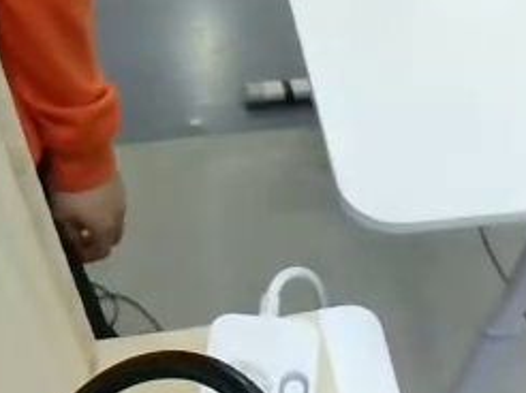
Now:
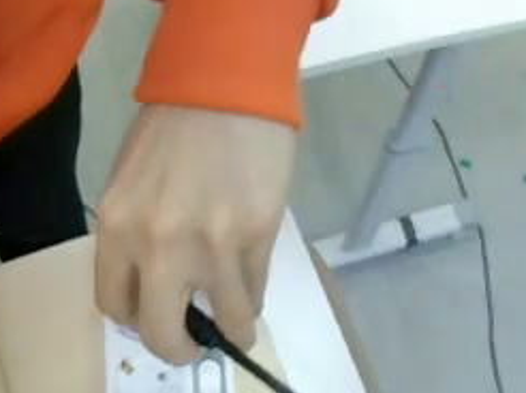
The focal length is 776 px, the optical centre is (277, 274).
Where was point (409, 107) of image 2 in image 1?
[505, 297]
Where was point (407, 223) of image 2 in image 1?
out of view
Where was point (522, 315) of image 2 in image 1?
out of view
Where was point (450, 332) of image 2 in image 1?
out of view
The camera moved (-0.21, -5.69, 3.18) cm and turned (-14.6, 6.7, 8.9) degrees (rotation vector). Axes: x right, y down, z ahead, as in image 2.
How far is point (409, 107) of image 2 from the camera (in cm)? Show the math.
Same point in image 1: (505, 297)
Lens distortion: too large to triangulate
Depth by eye ≈ 96.3 cm
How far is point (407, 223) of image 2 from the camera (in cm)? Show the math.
Same point in image 1: out of view, so can't triangulate
Depth by eye ≈ 149.2 cm
